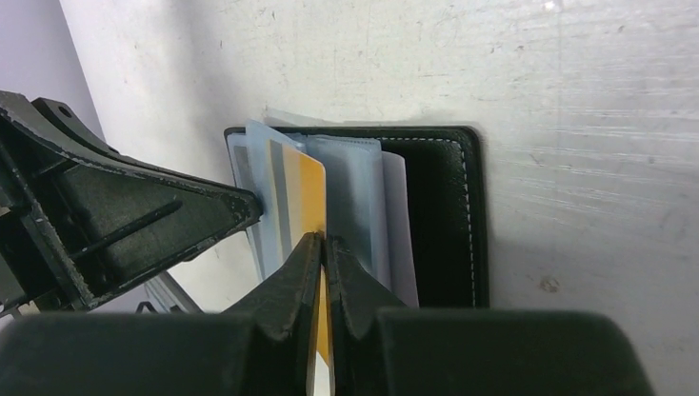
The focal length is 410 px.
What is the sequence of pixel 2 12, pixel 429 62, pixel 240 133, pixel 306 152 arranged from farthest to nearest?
pixel 2 12 → pixel 240 133 → pixel 306 152 → pixel 429 62

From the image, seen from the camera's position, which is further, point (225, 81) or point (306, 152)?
point (225, 81)

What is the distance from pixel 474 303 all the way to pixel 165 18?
9.61 inches

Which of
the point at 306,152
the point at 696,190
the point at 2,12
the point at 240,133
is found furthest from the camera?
the point at 2,12

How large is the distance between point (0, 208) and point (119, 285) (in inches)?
2.19

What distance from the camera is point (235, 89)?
20.7 cm

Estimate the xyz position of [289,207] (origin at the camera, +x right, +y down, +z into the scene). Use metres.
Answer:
(-0.025, 0.004, 0.172)

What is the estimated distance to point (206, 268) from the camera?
371 mm

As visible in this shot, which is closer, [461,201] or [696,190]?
[696,190]

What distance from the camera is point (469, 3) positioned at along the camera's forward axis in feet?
0.324

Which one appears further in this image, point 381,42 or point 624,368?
point 381,42

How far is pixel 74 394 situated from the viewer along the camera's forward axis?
1.14 inches

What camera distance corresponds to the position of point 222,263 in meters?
0.322

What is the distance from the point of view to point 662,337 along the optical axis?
91 mm

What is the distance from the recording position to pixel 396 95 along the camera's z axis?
12.6cm

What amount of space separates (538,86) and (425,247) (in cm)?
5.9

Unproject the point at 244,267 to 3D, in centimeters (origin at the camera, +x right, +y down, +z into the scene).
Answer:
(-7.3, 4.8, 28.5)

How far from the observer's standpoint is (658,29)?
0.244ft

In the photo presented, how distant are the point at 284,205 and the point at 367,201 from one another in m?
0.050

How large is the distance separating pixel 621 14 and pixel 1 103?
210mm

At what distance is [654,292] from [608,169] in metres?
0.028

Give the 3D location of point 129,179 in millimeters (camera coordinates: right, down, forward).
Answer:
(-99, -8, 181)

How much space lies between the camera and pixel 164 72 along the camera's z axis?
0.283m
